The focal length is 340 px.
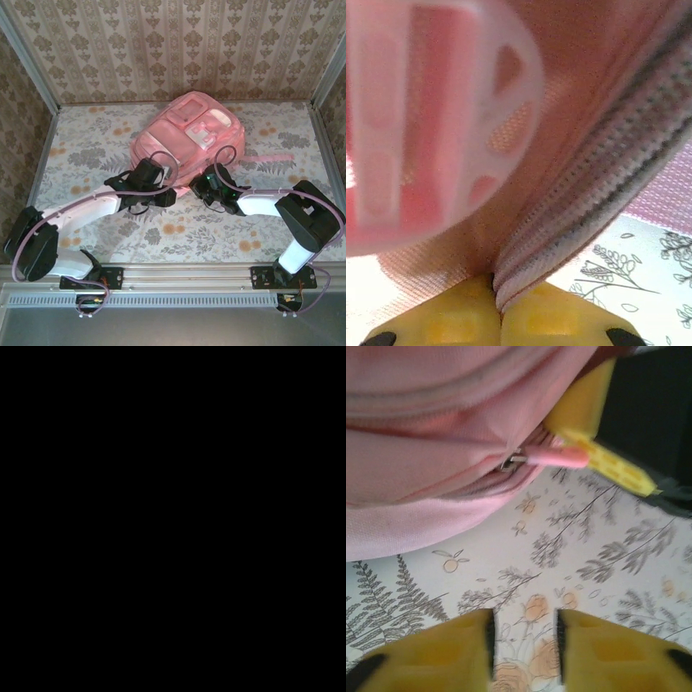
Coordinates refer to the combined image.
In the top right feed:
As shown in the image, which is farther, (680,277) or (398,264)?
(680,277)

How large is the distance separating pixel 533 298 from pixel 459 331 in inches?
0.72

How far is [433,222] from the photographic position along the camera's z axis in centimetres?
7.1

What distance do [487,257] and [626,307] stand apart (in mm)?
64

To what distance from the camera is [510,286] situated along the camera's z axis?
7.8 cm

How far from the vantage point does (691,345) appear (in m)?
0.108

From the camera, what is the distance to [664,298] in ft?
0.363

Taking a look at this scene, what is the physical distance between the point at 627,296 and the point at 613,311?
0.011 meters

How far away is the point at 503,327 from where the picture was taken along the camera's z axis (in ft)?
0.211

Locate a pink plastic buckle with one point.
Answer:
(391, 103)

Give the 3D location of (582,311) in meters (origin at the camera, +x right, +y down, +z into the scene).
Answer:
(0.013, 0.029, 0.071)

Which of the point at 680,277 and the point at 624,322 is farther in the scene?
the point at 680,277

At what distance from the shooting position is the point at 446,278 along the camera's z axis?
0.280 feet

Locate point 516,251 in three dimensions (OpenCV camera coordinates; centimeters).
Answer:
(-0.1, 1.8, 7.9)

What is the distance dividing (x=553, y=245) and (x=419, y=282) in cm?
3.7

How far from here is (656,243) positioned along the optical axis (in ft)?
0.356

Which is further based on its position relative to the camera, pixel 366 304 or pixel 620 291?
pixel 620 291

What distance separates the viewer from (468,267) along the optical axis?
0.086 metres
